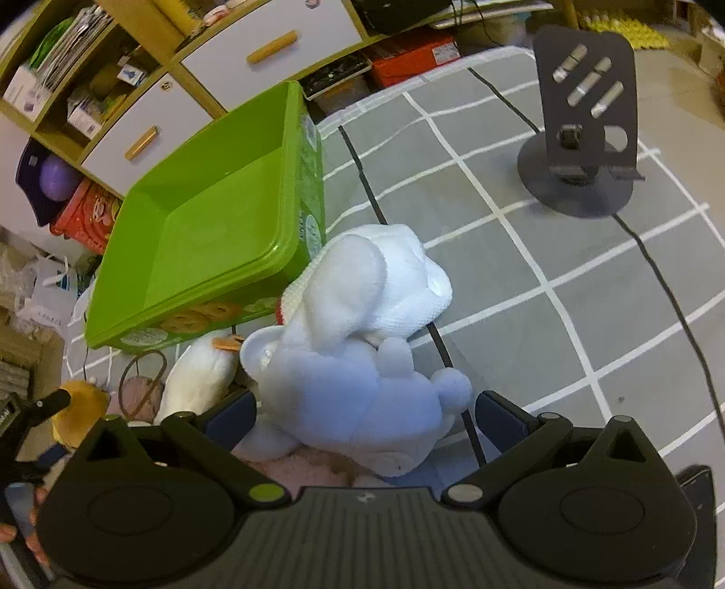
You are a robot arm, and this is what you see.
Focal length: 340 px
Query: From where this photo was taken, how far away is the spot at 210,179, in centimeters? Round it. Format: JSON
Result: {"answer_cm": 34}
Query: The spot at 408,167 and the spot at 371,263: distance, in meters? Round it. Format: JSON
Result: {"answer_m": 0.15}
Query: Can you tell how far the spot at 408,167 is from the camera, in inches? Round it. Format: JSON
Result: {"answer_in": 9}
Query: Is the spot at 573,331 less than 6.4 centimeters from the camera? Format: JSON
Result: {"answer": false}
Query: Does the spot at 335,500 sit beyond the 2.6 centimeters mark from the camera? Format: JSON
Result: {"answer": true}
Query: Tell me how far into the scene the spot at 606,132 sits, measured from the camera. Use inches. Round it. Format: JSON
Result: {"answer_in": 5}
